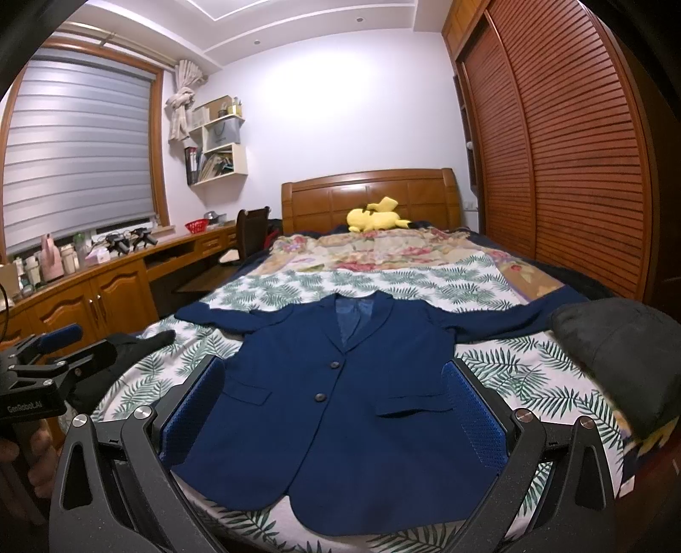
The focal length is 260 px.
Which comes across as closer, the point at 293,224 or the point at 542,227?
the point at 542,227

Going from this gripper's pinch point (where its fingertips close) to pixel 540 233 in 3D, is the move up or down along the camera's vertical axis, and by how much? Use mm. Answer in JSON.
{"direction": "up", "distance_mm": 252}

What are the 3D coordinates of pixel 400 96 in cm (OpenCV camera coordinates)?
(57.2, -158.7, 177.1)

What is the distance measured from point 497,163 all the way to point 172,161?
250.9 cm

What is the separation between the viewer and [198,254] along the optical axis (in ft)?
5.541

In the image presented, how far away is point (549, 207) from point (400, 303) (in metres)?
0.802

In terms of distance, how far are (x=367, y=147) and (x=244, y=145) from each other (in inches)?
44.26

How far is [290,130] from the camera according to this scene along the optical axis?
2.007m

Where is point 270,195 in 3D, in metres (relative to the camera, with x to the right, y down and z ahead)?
(-0.570, -0.776, 2.218)

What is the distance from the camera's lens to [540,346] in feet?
1.331

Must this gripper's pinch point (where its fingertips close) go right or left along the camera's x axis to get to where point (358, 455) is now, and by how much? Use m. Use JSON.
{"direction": "right", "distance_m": 0.030}

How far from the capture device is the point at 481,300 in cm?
67.3

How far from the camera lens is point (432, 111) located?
1764 millimetres

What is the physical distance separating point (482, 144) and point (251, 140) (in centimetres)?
192.9

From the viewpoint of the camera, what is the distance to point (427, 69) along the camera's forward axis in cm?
163.0

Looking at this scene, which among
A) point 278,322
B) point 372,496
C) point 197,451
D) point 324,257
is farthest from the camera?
point 324,257

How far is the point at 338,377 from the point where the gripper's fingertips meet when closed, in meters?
0.350

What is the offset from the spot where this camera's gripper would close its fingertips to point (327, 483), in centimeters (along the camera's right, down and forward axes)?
(-0.8, 19.5, 10.8)

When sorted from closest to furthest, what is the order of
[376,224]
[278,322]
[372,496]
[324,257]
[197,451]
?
[372,496], [197,451], [278,322], [324,257], [376,224]

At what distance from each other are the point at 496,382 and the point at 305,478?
1.116ft

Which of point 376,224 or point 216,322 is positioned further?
point 376,224

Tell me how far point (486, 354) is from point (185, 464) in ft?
1.818

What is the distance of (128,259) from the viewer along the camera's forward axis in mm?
1071

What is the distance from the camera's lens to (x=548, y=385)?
0.300 meters

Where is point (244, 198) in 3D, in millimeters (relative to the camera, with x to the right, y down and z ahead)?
(-832, -780, 2265)

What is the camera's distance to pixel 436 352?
0.464 m

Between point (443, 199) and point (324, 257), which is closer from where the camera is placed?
point (324, 257)
